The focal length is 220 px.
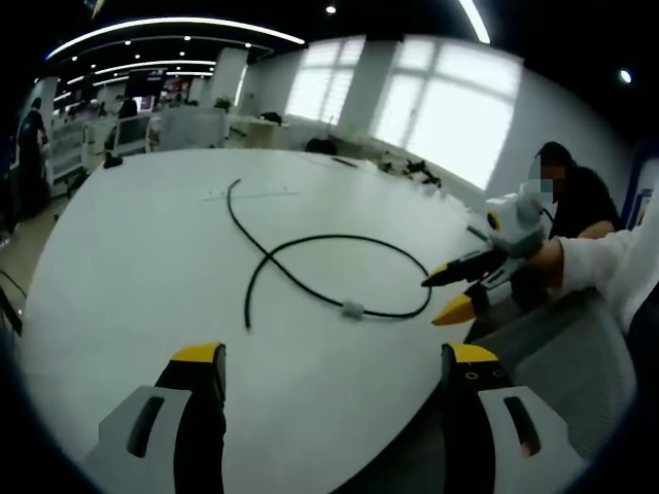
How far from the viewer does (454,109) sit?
1.778 metres

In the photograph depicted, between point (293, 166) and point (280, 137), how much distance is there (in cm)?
258.3

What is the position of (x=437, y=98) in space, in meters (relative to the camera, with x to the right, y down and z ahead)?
(1.210, -1.758, 1.873)

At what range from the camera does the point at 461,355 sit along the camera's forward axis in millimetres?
84

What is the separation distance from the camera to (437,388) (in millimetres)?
219

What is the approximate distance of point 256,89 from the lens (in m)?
4.349

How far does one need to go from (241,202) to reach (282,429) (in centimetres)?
48.1

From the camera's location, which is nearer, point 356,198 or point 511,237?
point 511,237

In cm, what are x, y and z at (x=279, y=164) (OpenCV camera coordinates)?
(-23.1, -37.0, 87.7)

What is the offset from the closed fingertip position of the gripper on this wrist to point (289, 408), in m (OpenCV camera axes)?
(-0.046, 0.098, 0.055)

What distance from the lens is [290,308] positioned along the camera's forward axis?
282 mm

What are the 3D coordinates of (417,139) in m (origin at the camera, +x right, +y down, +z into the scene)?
(1.009, -1.312, 2.229)

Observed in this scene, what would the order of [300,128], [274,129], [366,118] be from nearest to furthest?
1. [300,128]
2. [366,118]
3. [274,129]

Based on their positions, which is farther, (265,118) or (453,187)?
(265,118)

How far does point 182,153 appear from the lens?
0.737 m

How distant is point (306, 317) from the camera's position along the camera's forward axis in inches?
10.87

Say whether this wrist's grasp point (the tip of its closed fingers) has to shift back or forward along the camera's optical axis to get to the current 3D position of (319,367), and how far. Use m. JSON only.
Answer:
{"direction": "forward", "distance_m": 0.104}

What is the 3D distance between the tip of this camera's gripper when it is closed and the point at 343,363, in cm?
13.9

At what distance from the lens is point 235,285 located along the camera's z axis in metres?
0.282

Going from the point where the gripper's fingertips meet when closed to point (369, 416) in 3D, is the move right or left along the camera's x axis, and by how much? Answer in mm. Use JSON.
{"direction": "right", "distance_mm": 35}

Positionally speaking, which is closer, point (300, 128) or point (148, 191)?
point (148, 191)

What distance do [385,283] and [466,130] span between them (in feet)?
7.698

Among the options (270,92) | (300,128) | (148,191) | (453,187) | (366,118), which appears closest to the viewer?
(148,191)

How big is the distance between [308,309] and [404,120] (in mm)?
2755

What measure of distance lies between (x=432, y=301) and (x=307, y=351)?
0.263 m

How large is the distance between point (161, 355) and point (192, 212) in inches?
12.91

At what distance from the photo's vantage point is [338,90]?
2.817 meters
